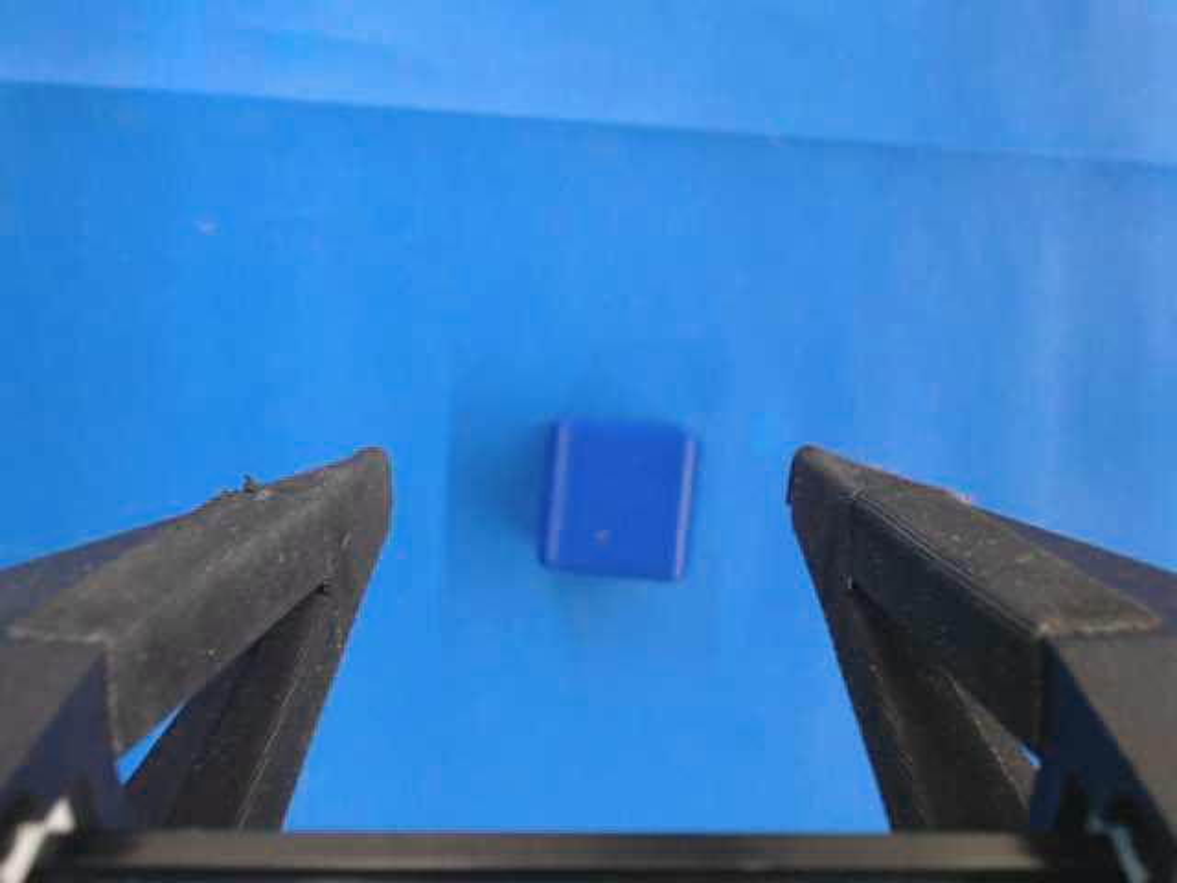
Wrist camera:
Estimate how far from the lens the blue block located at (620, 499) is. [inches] Approx. 12.2 in
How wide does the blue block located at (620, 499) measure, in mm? Approx. 40 mm
